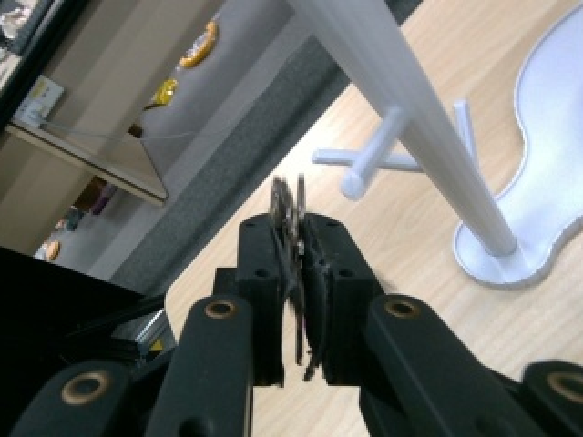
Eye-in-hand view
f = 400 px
Looking at this photo, is the spot at (306, 417) or the spot at (339, 104) farther from where the picture was taken? spot at (339, 104)
How far is the spot at (503, 44) from where the picture was taken (m)? No need to be exact. Leave out the unit. 0.36
Compute the depth of the spot at (106, 248) in camera coordinates. Use m. No need to be exact. Leave out the unit. 2.34
What is the Euclidean distance between the spot at (61, 330) and the spot at (201, 157) (m)? No need to be exact. Leave out the unit. 1.08
What is the direct line distance between the spot at (106, 248) and the spot at (277, 304) (m)? No need to be exact. Leave out the unit. 2.54
Quick one: depth of the spot at (277, 304) (m)? No need to be exact. Leave out the unit. 0.08
Give me the depth of the spot at (201, 157). Use m. No need to be exact. Leave out the unit. 2.11
